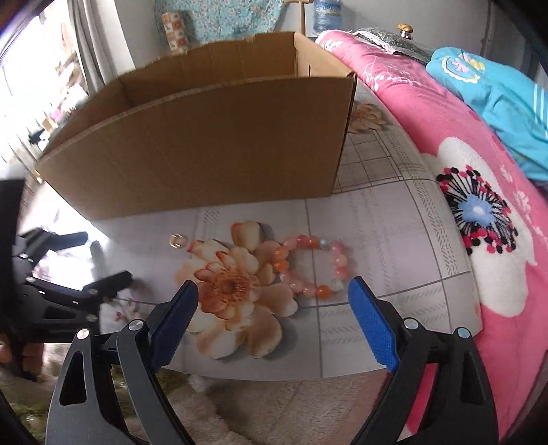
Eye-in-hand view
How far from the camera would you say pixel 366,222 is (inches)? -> It's about 6.4 in away.
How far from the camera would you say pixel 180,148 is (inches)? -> It's about 4.9 in away.
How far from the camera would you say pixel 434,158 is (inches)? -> It's about 7.4 in away.
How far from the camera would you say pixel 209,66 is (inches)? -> It's about 9.2 in away.
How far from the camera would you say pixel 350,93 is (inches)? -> It's about 3.7 in away.
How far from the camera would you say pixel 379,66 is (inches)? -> It's about 12.5 in away.
